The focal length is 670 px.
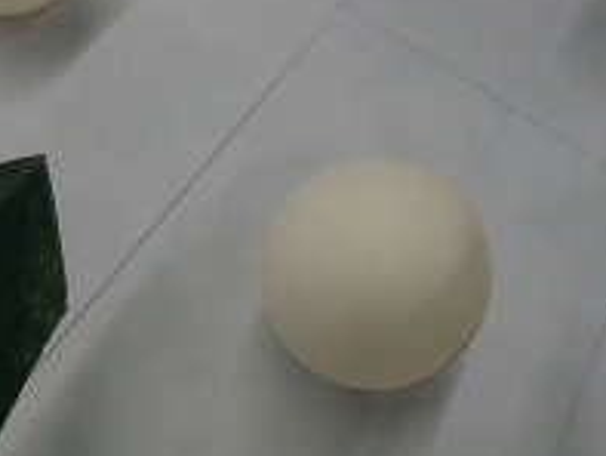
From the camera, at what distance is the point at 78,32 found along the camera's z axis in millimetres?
155

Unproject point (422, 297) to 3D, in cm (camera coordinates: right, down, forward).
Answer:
(1.8, 1.1, 10.1)

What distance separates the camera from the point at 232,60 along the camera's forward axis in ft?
0.53

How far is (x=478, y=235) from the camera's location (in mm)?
110

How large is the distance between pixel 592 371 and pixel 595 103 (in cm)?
7.5

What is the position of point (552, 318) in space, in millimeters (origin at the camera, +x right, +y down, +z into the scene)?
(54, 20, 144)

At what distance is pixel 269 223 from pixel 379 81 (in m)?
0.05

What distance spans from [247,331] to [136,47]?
0.240ft

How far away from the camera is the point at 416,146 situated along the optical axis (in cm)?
15.9

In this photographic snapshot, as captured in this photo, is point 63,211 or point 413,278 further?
point 63,211

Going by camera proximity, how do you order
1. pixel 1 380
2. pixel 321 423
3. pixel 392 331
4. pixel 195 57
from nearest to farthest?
pixel 1 380 → pixel 392 331 → pixel 321 423 → pixel 195 57

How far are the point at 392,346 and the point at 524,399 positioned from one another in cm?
4.7

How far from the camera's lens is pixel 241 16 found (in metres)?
0.17

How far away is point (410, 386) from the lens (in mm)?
131

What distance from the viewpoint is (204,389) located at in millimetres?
123

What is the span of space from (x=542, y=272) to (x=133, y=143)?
0.10m

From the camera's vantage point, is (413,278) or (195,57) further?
(195,57)

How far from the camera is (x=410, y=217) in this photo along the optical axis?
0.339 ft

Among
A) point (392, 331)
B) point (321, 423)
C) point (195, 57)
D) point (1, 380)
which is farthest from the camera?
point (195, 57)

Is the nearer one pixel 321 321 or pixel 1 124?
pixel 321 321

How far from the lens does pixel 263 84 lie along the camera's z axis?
159mm

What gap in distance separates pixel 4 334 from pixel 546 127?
13.8cm

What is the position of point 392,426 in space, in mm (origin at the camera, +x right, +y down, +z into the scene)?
(17, 38, 126)
